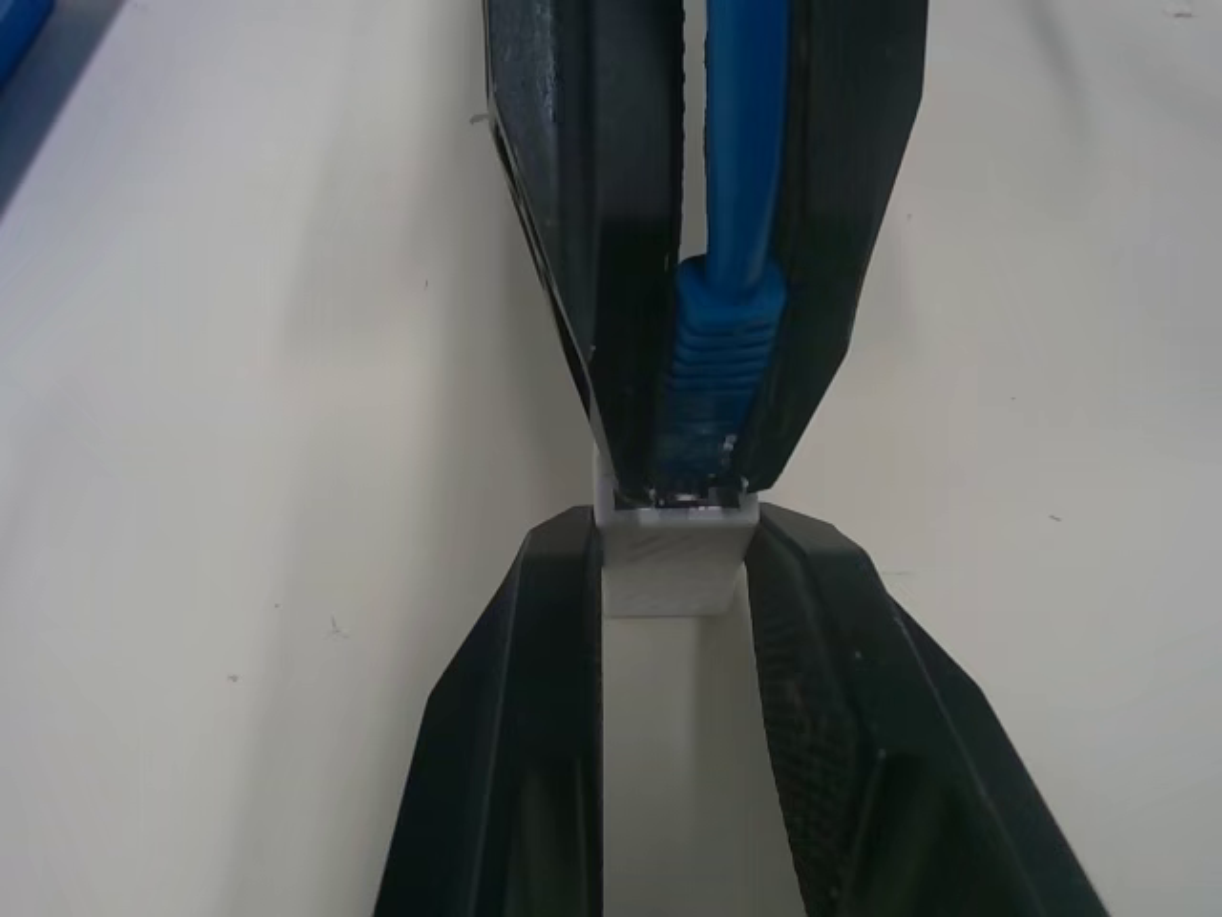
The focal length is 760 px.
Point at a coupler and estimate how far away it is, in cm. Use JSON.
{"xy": [669, 558], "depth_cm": 9.4}
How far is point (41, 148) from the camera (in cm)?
16.9
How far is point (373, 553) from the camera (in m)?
0.119
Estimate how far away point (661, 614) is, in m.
0.108
